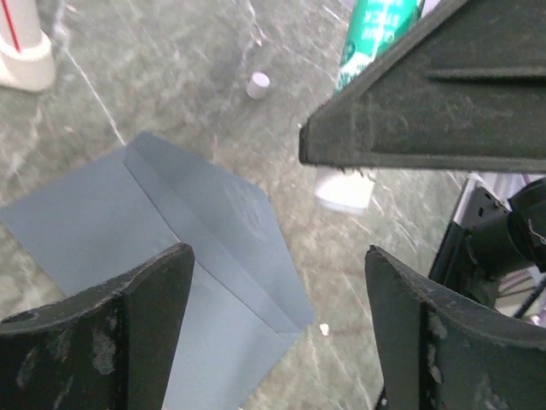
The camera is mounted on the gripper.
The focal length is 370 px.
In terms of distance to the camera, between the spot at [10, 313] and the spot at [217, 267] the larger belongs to the spot at [217, 267].
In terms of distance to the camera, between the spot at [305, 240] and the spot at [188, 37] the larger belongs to the spot at [188, 37].
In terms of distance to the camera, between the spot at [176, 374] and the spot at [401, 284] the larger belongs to the spot at [176, 374].
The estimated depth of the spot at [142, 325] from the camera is 4.0in.
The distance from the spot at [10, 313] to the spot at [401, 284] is 10.1in.
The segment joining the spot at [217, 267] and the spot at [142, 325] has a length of 8.2in.
